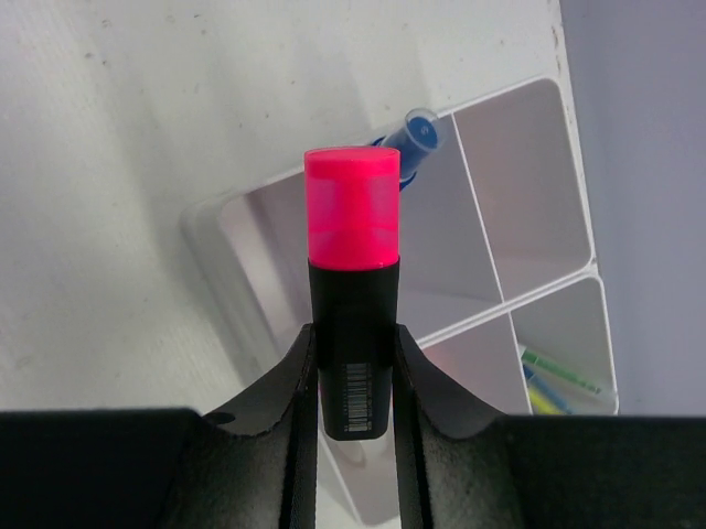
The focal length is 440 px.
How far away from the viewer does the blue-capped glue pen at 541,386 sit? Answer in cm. Estimated at 25.4 cm.
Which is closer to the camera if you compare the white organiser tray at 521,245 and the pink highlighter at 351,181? The pink highlighter is in front.
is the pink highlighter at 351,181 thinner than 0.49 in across no
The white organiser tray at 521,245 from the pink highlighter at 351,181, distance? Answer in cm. My estimate is 15.6 cm.
